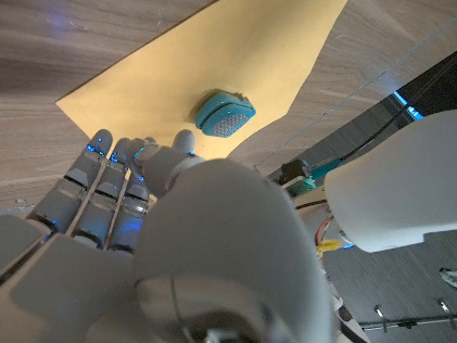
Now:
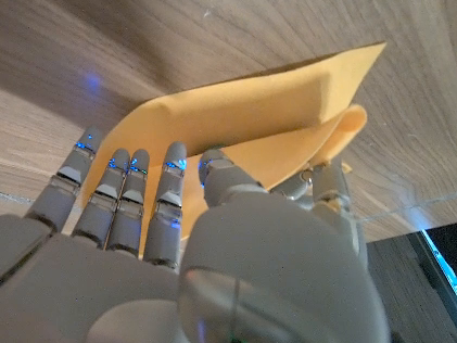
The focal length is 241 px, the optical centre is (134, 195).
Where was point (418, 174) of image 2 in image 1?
[359, 59]
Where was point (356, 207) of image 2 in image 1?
[320, 104]
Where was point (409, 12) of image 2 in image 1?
out of view
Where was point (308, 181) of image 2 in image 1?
hidden
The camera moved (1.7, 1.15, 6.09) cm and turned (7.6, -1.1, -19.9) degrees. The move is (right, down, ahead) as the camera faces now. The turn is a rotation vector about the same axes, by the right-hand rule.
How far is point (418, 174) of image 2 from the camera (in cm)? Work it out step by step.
In image 1: (359, 59)
Lens distortion: small, but non-square pixels can throw off triangulation
Depth by eye ≈ 30.8 cm
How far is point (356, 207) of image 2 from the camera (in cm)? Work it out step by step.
In image 1: (320, 104)
Lens distortion: small, but non-square pixels can throw off triangulation
Depth by eye ≈ 39.6 cm
